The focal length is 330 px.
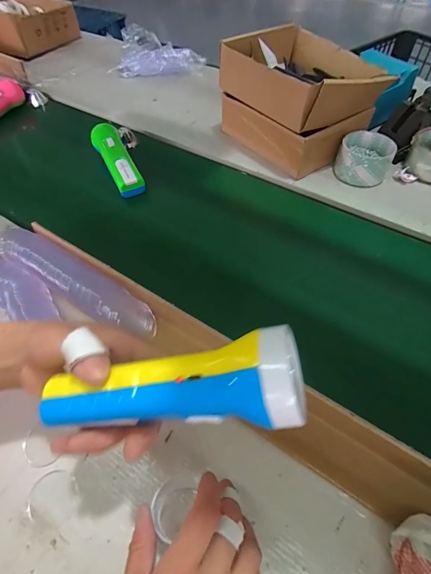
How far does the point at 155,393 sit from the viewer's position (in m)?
0.19

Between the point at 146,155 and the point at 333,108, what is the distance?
343 mm

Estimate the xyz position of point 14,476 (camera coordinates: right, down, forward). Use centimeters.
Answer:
(-19.2, 18.1, 31.1)

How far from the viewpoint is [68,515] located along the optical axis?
0.29 metres

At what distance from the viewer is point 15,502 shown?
0.30 m

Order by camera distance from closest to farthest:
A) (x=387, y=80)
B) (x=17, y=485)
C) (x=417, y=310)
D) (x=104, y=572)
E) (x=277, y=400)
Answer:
(x=277, y=400), (x=104, y=572), (x=17, y=485), (x=417, y=310), (x=387, y=80)

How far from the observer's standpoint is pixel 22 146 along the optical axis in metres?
0.88

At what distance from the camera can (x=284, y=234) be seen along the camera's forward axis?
47.3 cm

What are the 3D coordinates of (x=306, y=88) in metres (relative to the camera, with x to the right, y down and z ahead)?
(0.122, -0.268, 0.440)

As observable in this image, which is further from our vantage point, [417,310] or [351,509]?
[417,310]

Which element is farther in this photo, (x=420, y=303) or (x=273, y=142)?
(x=273, y=142)

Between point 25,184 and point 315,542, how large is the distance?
1.08 meters

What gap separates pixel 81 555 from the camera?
10.85 inches

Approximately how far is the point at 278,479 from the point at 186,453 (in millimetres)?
89

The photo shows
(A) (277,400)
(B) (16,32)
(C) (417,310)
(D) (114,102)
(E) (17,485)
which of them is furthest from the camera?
(B) (16,32)

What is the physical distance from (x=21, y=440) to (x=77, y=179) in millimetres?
790

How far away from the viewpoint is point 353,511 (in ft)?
0.92

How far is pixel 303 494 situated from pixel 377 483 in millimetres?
64

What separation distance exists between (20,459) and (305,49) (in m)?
0.77

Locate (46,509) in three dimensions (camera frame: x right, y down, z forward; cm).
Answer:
(-15.3, 20.1, 29.5)

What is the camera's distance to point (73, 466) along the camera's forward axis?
31.3 centimetres

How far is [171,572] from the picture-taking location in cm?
19.4
